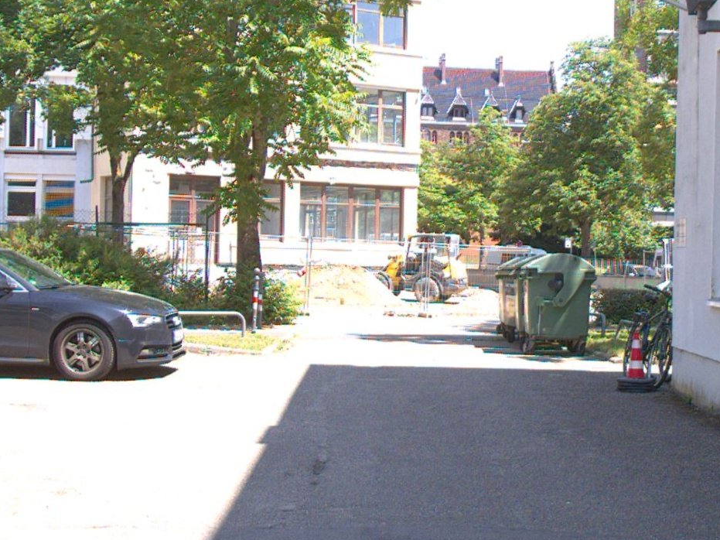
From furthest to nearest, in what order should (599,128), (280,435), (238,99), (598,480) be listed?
1. (599,128)
2. (238,99)
3. (280,435)
4. (598,480)

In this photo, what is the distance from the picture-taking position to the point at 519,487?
789 cm

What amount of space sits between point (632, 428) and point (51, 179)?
160 ft

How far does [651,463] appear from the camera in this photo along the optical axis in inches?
341

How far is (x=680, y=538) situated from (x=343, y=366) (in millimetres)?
9285

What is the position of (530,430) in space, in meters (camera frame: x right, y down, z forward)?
(1.42, 1.28, 10.38)

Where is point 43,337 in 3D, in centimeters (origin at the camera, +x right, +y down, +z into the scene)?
(-339, 69, 1360)

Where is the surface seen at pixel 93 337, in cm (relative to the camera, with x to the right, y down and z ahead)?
(-285, 69, 1355)

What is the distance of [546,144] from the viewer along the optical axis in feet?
214

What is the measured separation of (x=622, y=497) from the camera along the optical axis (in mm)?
7599

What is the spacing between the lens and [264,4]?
22.3m

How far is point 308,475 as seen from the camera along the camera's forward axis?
27.7 feet

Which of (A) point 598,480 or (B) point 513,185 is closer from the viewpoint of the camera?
(A) point 598,480

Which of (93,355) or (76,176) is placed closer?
(93,355)

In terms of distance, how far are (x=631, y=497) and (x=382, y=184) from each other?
48786 mm

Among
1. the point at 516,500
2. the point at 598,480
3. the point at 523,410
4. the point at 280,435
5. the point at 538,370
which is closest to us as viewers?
the point at 516,500

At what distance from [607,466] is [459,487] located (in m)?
1.24

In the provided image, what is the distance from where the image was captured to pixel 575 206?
66.9 metres

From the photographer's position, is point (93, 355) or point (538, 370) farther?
point (538, 370)

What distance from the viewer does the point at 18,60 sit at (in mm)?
23394

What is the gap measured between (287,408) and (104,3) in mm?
13116

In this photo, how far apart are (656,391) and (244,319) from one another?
1266cm

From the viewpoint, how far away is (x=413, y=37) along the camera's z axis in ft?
186
